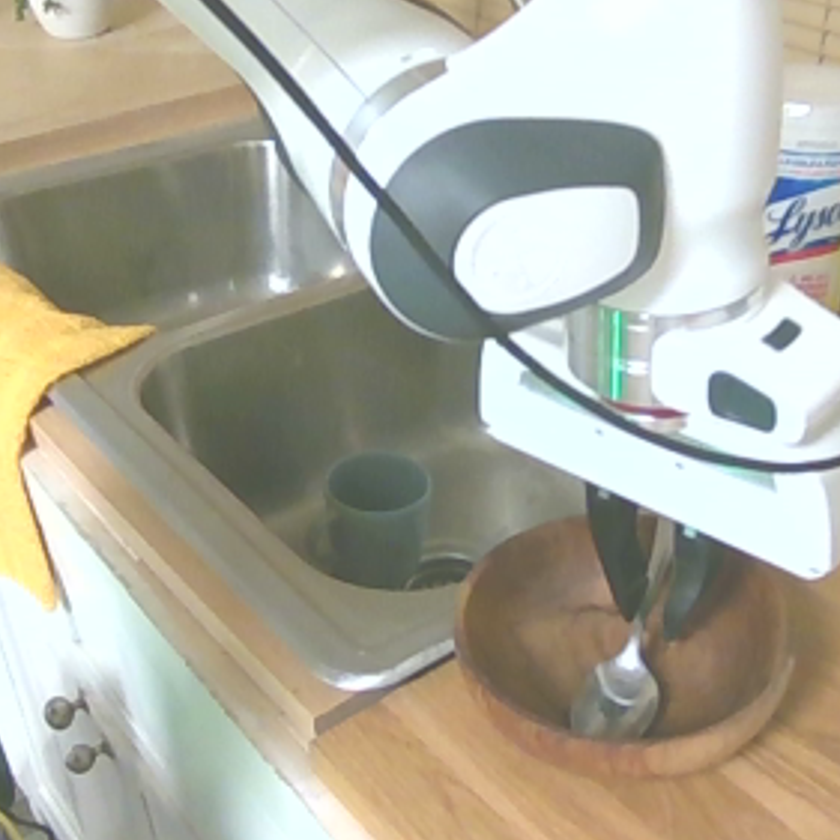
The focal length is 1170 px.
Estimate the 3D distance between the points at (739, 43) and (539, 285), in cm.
10.8
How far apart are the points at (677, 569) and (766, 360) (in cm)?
14.4
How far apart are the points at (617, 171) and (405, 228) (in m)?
0.075
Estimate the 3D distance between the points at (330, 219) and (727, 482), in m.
0.205
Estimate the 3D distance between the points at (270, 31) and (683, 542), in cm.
29.3
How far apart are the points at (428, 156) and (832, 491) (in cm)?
21.5
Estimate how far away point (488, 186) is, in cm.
38.8
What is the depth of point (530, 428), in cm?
58.9
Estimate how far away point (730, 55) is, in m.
0.408
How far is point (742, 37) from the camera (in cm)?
40.7
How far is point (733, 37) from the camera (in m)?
0.405
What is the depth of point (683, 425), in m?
0.516
